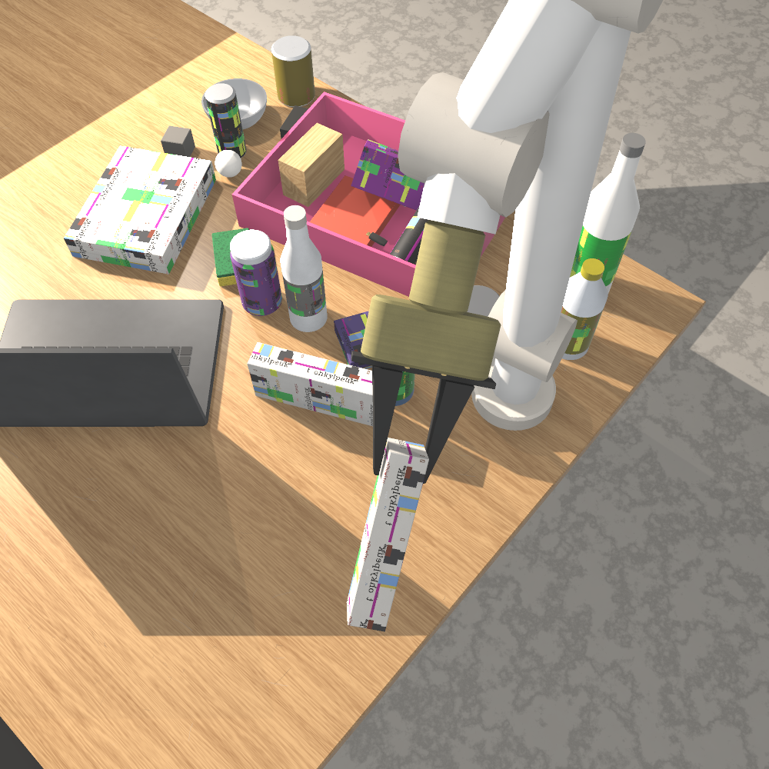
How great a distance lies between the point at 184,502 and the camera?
109.4 centimetres

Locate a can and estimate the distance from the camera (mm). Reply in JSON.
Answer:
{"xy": [225, 118], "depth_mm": 1379}

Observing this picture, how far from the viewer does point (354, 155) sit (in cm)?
146.6

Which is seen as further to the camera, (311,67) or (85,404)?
(311,67)

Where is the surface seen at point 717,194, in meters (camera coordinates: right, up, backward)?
(1.123, 0.641, -2.663)

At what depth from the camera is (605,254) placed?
1.18m

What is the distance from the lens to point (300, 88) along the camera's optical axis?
59.30 inches

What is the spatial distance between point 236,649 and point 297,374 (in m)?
0.37

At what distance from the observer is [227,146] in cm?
143.0

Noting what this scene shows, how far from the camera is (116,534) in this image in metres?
1.07

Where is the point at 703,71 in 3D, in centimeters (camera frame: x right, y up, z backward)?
(121.7, 119.6, -301.8)

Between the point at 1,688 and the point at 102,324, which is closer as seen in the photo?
the point at 1,688

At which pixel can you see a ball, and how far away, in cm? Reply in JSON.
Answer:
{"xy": [228, 163], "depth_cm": 140.2}

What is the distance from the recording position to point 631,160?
1.06 metres

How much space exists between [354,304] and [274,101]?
1.745 feet

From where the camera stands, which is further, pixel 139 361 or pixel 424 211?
pixel 139 361

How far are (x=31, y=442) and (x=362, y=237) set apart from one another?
607 mm

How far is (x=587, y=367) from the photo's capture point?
47.80 inches

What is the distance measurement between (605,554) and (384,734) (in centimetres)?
69.6
